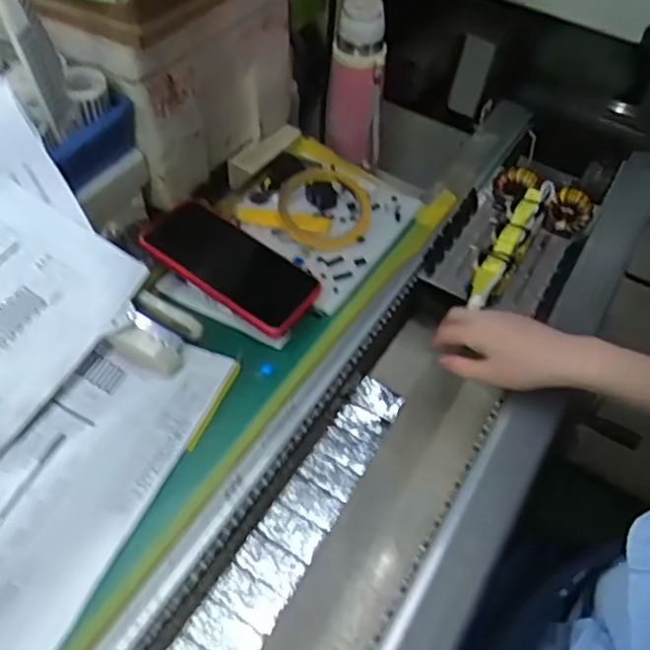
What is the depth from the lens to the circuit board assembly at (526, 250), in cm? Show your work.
Opposite edges: (591, 163), (497, 304)
Actual span across the view ≈ 17.8 cm
Apparent span = √((591 − 497)² + (304 − 163)²) = 169 px
Focal length ≈ 600 px
Depth = focal length × actual span / apparent span = 600 × 17.8 / 169 = 63.2 cm
